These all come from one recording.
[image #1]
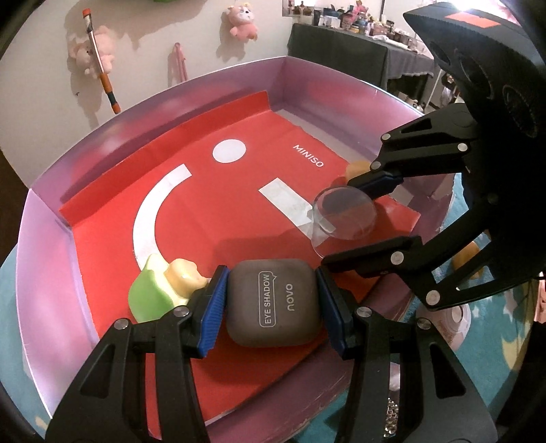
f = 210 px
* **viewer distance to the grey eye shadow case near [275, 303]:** 3.8 inches
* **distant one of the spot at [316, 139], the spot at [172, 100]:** The spot at [316, 139]
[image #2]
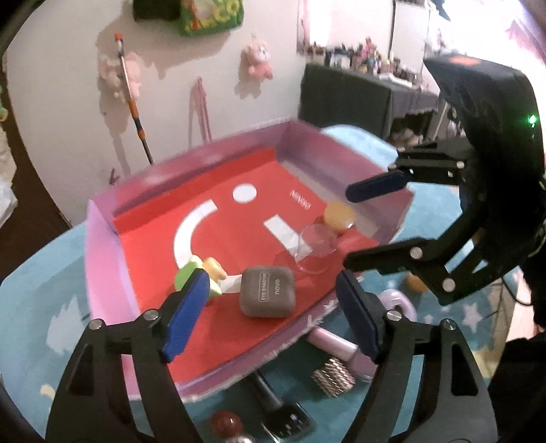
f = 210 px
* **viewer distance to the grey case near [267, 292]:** 6.7 inches
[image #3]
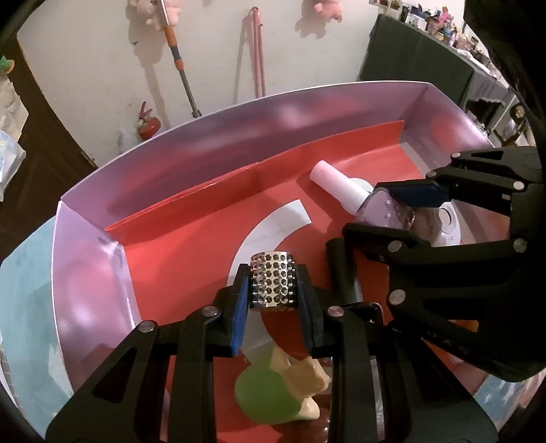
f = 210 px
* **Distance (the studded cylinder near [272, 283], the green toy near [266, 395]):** 2.3 inches
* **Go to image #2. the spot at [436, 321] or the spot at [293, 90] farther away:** The spot at [293, 90]
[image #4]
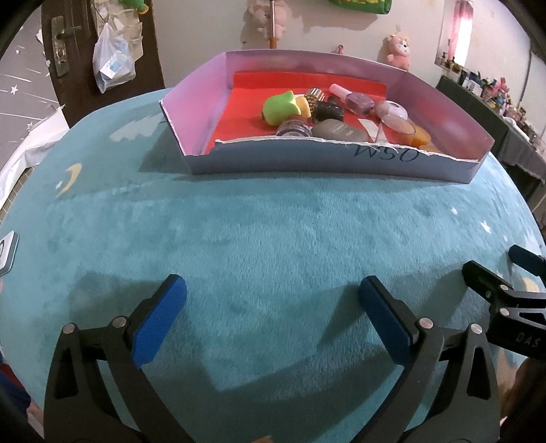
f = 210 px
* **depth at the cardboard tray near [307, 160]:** 5.8 inches
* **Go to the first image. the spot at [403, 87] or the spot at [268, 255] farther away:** The spot at [403, 87]
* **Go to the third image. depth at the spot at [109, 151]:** 35.9 inches
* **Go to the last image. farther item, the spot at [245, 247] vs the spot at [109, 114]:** The spot at [109, 114]
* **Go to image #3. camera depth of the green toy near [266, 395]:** 2.8 inches
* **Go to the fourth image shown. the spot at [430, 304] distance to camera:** 3.8 inches
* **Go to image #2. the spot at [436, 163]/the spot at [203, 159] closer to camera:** The spot at [436, 163]
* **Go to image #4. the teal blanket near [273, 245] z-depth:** 5.0 inches
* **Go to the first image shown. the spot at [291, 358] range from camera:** 3.9 inches
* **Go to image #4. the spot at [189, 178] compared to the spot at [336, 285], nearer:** The spot at [336, 285]
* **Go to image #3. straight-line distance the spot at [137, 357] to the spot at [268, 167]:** 5.0 inches
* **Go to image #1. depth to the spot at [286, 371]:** 3.7 inches
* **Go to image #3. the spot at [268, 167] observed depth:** 5.4 inches
